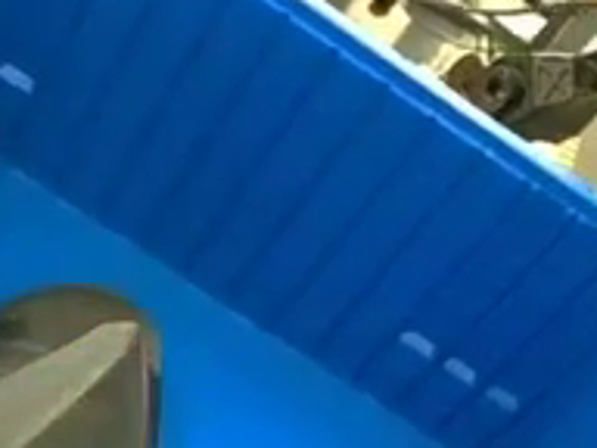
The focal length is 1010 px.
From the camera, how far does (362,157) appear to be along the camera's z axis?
0.55 m

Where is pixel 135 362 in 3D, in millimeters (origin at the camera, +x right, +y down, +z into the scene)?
(-16, 14, 103)

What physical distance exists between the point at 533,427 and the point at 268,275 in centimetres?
18.5

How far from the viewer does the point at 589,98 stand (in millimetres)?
775

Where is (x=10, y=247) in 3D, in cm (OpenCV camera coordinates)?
(-15.7, 1.3, 56.8)

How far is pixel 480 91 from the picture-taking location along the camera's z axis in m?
0.83

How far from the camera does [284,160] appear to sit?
557mm

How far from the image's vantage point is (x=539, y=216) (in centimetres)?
53.8

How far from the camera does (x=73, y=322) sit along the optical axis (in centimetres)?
48.4

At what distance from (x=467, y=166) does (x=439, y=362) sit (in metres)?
0.13

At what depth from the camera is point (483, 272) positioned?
0.56m

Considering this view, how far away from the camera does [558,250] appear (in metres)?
0.55

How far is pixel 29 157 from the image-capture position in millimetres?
604

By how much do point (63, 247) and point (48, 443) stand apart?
0.52 metres

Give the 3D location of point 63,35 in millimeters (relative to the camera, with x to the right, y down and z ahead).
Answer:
(-128, -103, 560)

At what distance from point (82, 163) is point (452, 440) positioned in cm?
28.1
